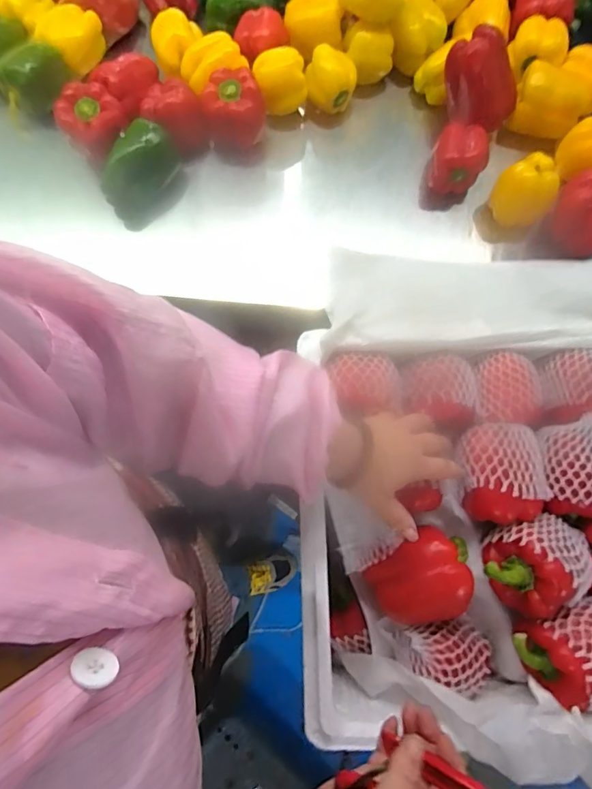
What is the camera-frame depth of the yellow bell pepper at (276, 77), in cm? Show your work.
Edge pixels: (280, 47), (280, 117)
True span parallel to the image plane ≈ 10.8 cm
Span in pixels = 117 − 47 = 70 px
Focal length ≈ 450 px
Depth = focal length × true span / span in pixels = 450 × 10.8 / 70 = 69.4 cm
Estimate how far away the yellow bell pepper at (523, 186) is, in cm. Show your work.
Edge pixels: (527, 155), (527, 227)
True span parallel to the image plane ≈ 10.4 cm
Span in pixels = 227 − 155 = 72 px
Depth = focal length × true span / span in pixels = 450 × 10.4 / 72 = 65.0 cm
